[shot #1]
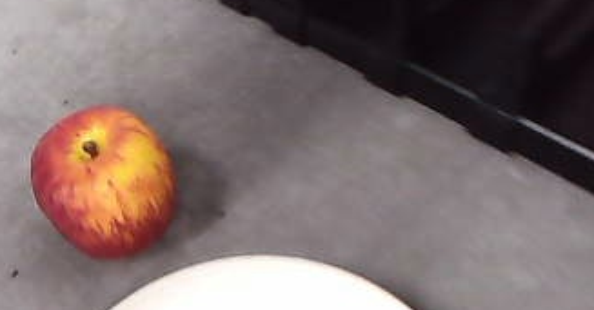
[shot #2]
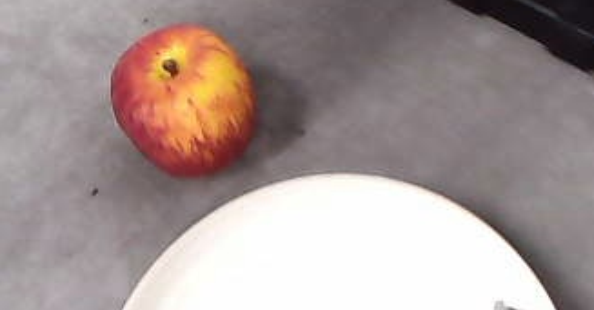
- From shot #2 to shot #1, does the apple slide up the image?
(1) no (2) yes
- (1)
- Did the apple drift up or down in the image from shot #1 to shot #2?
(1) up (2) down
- (1)
